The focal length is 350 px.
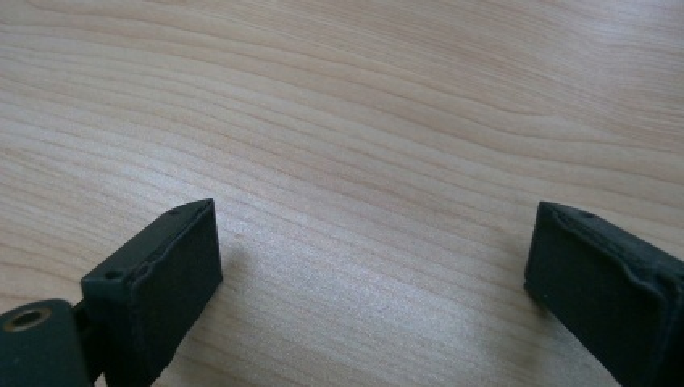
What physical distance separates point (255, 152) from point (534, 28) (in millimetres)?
129

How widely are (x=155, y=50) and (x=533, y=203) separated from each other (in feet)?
0.51

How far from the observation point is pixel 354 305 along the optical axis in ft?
0.33

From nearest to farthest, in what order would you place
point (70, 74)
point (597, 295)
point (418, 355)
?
1. point (597, 295)
2. point (418, 355)
3. point (70, 74)

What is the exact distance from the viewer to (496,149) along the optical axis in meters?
0.12

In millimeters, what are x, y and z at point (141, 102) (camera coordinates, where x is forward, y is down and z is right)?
(132, -34, -76)

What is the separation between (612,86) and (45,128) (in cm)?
21.3

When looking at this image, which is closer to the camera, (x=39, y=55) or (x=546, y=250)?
(x=546, y=250)

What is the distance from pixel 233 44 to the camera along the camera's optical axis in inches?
5.68

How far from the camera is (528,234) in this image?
0.358 ft

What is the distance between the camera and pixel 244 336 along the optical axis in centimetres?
9.6

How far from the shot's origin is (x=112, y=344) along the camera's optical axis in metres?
0.06

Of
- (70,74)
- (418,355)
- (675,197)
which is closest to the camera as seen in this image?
(418,355)

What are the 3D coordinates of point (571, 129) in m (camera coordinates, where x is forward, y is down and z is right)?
(0.126, -0.023, 0.083)

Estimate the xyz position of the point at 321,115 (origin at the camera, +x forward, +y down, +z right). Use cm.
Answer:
(12.9, -2.9, -0.7)

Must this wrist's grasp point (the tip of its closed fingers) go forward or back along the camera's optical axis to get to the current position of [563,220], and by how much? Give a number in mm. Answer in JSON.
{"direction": "back", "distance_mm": 38}

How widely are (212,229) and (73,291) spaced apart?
0.06 meters

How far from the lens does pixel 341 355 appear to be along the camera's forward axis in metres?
0.09

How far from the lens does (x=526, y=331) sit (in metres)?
0.10

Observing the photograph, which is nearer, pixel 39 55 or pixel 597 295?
pixel 597 295

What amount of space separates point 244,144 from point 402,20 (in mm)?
88

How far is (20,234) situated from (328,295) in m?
0.10

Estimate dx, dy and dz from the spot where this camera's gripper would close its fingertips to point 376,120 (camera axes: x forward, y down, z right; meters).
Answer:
(0.016, -0.033, 0.004)

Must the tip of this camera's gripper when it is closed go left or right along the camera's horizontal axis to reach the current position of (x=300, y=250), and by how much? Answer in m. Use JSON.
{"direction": "left", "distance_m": 0.021}

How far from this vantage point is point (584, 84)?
0.443 ft

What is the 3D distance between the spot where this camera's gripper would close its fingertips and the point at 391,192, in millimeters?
10

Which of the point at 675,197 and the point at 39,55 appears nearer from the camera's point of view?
the point at 675,197
